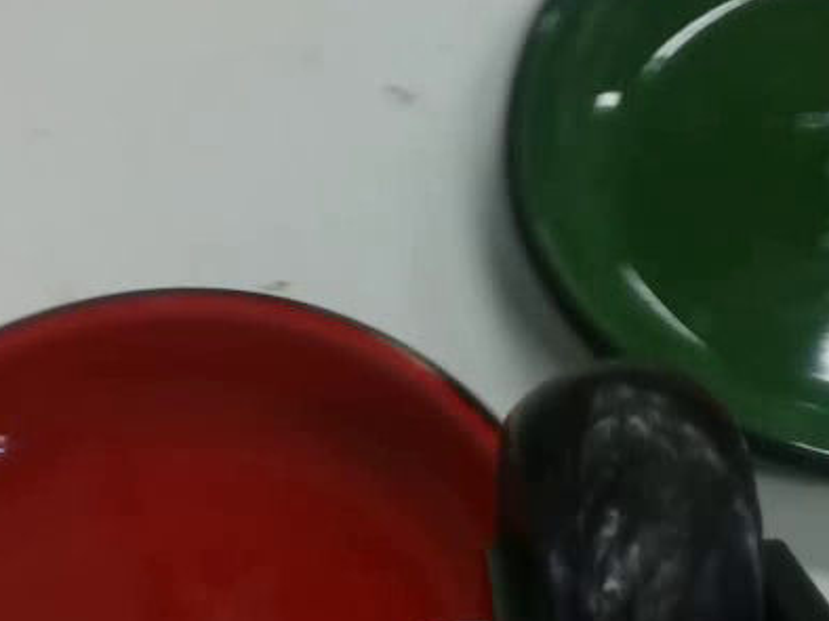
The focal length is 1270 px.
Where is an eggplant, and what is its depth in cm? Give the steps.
Position in the image: (636, 539)
Edges: (495, 598), (764, 581)
Size in the image = √((764 - 495)² + (598 - 581)²) = 270 px
Real size ≈ 3.3 cm
Distance = focal length · real size / size in the image = 1270 · 3.3 / 270 = 15.5 cm
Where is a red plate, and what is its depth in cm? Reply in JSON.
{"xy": [70, 571], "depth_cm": 35.4}
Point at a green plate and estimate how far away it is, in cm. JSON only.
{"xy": [699, 194], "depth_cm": 38.1}
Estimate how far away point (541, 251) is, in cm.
35.8
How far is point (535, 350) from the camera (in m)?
0.373
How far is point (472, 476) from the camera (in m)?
0.330
